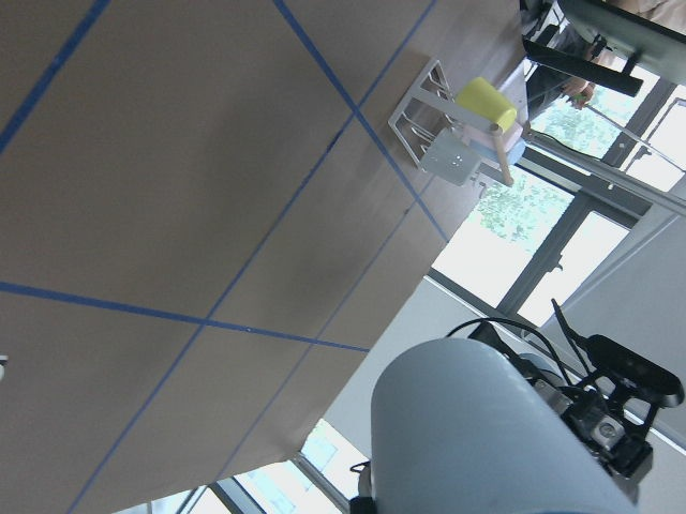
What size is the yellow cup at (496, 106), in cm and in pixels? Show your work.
True size ~ 9.7 cm
Edges: (464, 87), (515, 118)
Apparent size = sqrt((515 - 464)**2 + (118 - 87)**2) = 60 px
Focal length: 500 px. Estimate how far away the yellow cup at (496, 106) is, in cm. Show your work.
Distance = focal length * true size / apparent size = 500 * 9.7 / 60 = 80.8 cm
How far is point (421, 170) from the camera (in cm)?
105.1
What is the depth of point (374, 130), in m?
0.825
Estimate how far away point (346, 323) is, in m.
1.205
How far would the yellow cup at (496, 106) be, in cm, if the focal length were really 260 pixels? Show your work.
Distance = focal length * true size / apparent size = 260 * 9.7 / 60 = 42.0 cm
